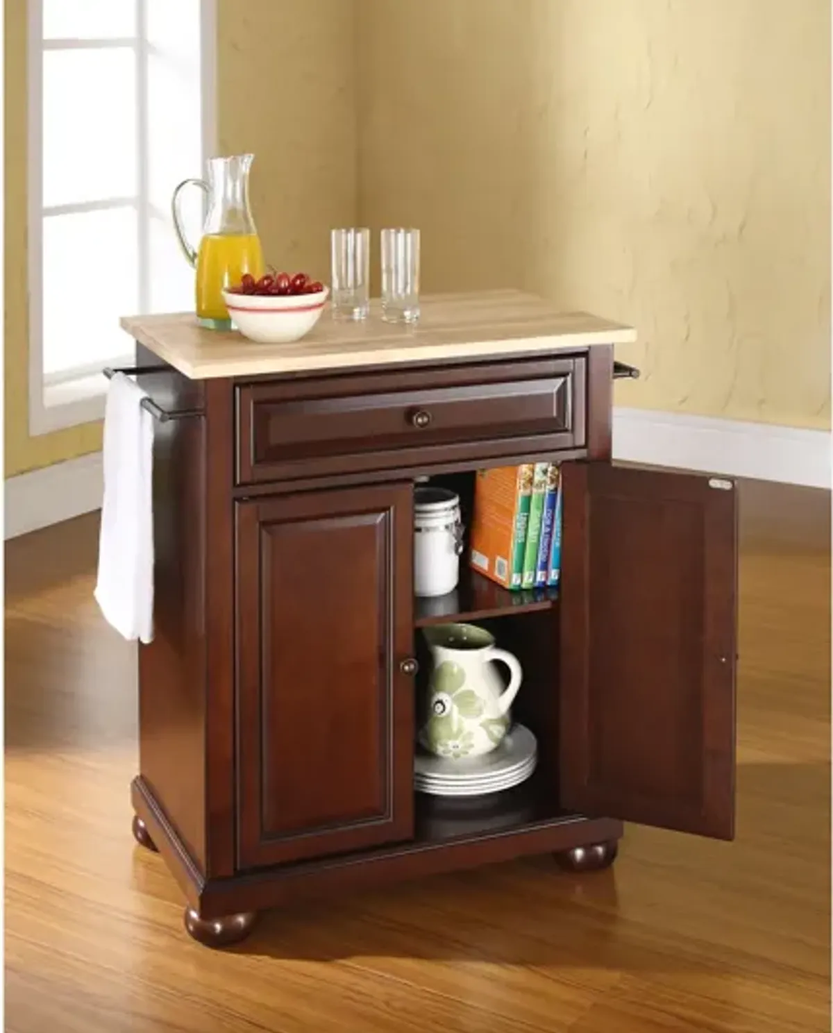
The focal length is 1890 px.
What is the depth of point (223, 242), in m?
2.631
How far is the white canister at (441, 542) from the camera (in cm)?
273.4
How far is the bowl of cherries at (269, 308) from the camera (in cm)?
249.8
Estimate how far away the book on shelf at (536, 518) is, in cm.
273.0
